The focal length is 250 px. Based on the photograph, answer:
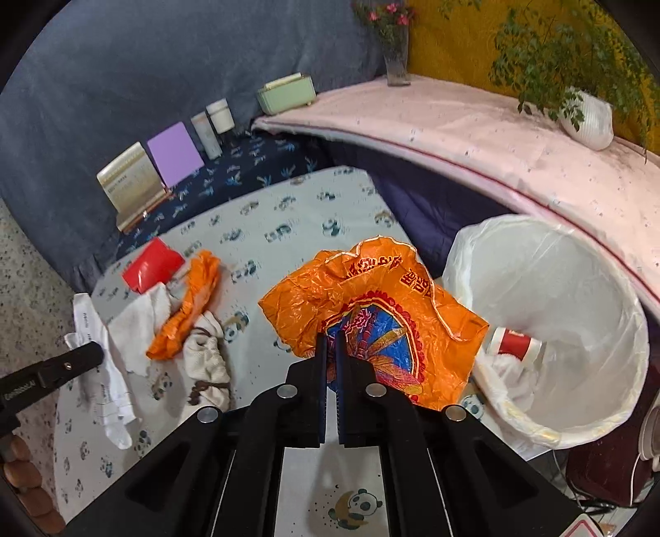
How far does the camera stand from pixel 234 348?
229 millimetres

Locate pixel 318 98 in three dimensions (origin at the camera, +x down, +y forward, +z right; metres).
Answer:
(-0.684, 0.801, -0.052)

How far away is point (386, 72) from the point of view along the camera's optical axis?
2.976 feet

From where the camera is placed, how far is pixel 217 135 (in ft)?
2.612

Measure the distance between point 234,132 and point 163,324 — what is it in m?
0.870

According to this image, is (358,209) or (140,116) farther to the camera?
(140,116)

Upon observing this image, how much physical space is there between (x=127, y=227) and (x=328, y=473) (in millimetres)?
864

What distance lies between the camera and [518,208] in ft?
0.837

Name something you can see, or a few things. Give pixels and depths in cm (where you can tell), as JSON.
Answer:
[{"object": "white-lined trash bin", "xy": [578, 314]}, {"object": "pink shelf", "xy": [474, 136], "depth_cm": 35.0}, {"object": "orange plastic bag", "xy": [371, 298], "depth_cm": 13.2}, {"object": "potted plant", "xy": [586, 120]}]

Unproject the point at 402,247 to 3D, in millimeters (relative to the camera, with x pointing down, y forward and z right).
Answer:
(-17, 137, 39)

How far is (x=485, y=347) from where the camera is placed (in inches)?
13.71

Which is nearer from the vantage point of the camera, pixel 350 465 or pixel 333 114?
pixel 350 465

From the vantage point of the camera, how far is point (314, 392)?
0.080 m

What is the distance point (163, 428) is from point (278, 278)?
0.210 metres

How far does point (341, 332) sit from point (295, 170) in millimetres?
701

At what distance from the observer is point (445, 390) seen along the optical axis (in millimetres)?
118

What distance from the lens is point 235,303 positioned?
26.8 cm

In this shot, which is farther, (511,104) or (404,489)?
(511,104)
